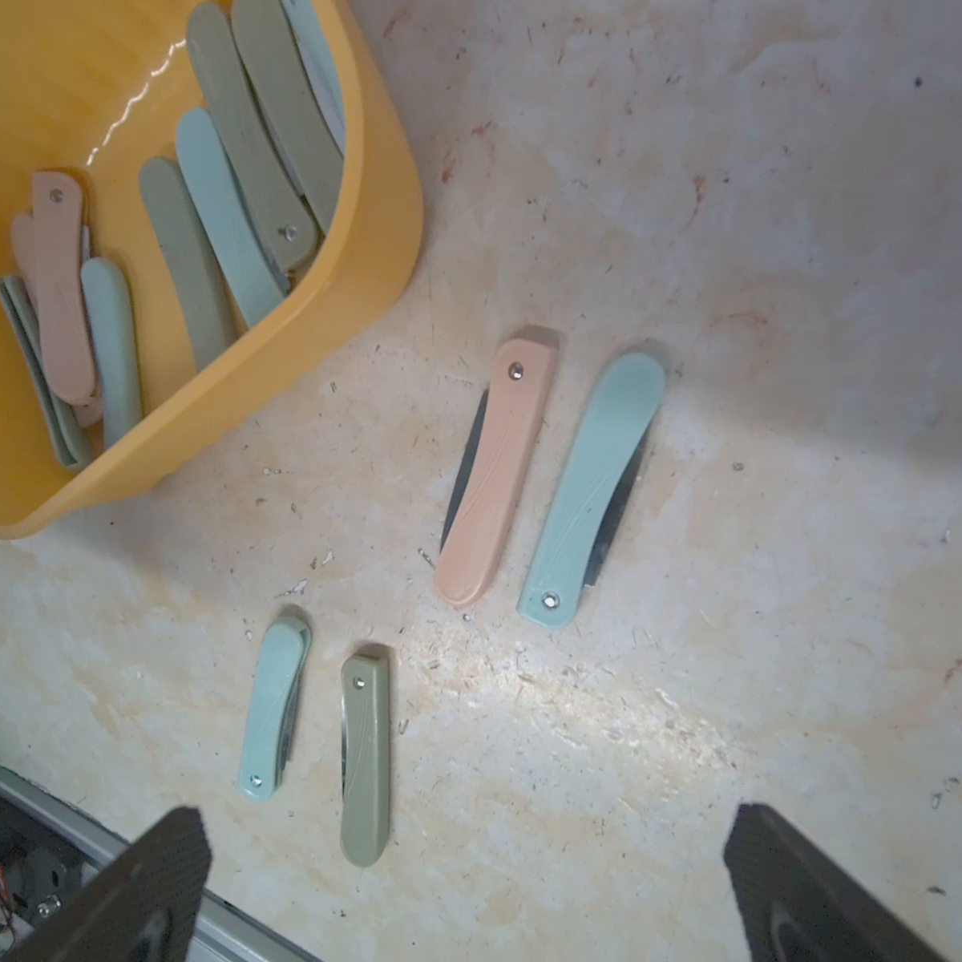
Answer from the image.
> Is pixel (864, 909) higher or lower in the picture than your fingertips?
Lower
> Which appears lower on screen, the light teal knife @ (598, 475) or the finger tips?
The finger tips
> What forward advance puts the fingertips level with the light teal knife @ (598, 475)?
11.1 cm
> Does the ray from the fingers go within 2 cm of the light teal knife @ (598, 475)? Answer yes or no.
No
